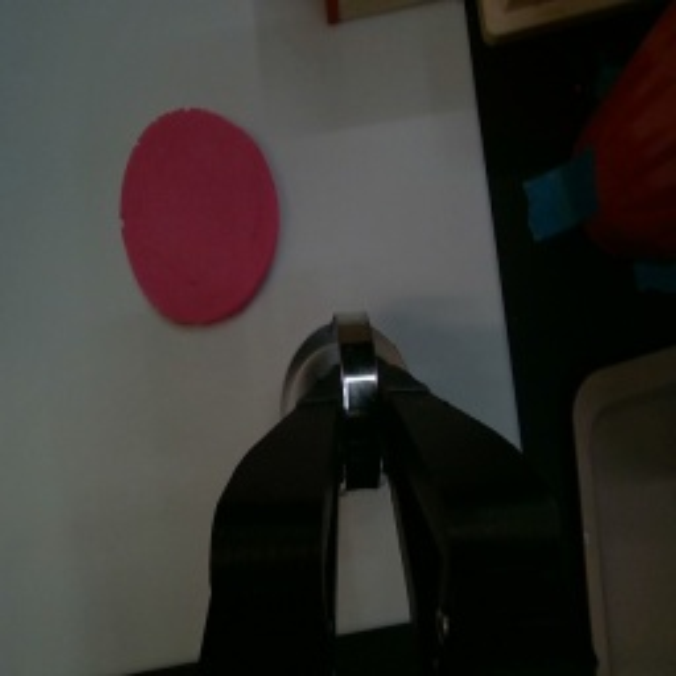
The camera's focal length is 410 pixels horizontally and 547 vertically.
(1) Does the dough surpass 30mm in width?
Solution: yes
(2) What distance separates the board from the camera? Reply in plain English.
Solution: Looking through the camera, the board is about 213mm away.
